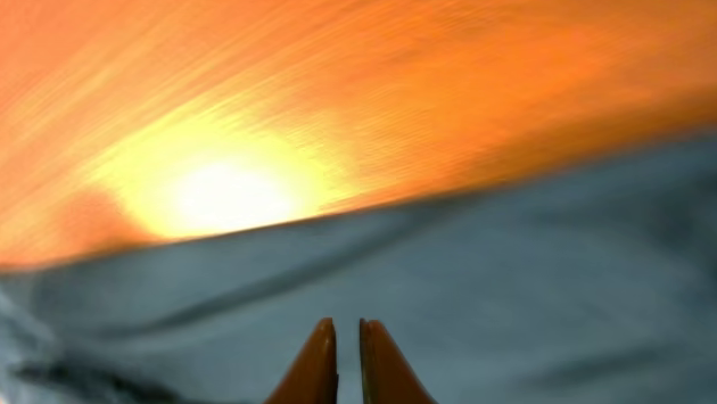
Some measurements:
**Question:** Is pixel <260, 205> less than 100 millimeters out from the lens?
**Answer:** No.

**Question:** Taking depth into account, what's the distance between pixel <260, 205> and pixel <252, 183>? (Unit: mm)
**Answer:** 17 millimeters.

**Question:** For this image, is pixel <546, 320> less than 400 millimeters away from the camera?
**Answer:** Yes.

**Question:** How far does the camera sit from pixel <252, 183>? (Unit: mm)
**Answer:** 272 millimeters.

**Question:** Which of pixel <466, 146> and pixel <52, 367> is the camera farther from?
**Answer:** Pixel <52, 367>.

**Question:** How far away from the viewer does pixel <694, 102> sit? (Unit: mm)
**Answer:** 172 millimeters.

